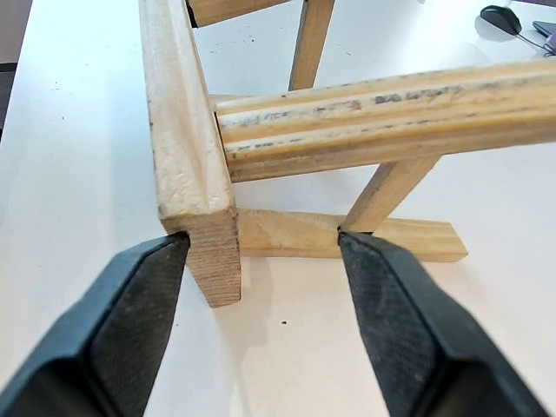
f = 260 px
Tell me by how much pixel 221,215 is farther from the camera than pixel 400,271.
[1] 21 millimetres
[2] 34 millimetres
[1]
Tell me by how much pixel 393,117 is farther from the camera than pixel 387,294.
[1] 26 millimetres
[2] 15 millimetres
[1]
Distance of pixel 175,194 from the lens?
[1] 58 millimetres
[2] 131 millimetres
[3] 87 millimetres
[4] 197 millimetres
[3]
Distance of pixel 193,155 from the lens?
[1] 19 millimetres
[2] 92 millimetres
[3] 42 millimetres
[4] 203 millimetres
[2]
